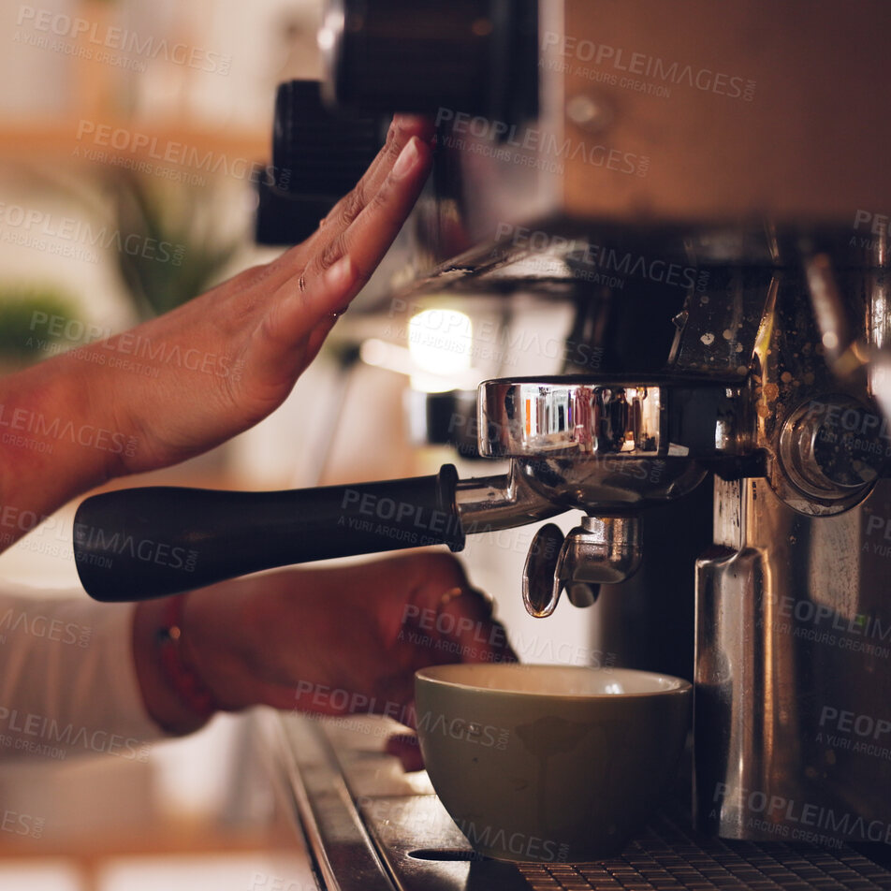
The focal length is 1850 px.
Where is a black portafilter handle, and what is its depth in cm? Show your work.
Pixel: (252, 530)
Opposite edges: (77, 551), (456, 507)
Size in pixels = sqrt((456 - 77)^2 + (551 - 507)^2) = 382 px
Real size ≈ 10.2 cm
Depth = focal length * real size / size in pixels = 1850 * 10.2 / 382 = 49.4 cm
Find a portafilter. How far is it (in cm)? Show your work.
Pixel: (445, 507)
Opposite edges: (79, 562), (740, 442)
Size in pixels = sqrt((740 - 79)^2 + (562 - 442)^2) = 672 px
Real size ≈ 18.0 cm
Depth = focal length * real size / size in pixels = 1850 * 18.0 / 672 = 49.6 cm
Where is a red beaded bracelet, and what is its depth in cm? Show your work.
Pixel: (181, 663)
Opposite edges: (166, 606), (198, 713)
Size in pixels = sqrt((198 - 166)^2 + (713 - 606)^2) = 112 px
Real size ≈ 4.5 cm
Depth = focal length * real size / size in pixels = 1850 * 4.5 / 112 = 74.3 cm
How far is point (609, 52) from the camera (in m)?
0.414
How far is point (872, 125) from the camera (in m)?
0.432
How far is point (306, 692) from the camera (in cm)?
67.2
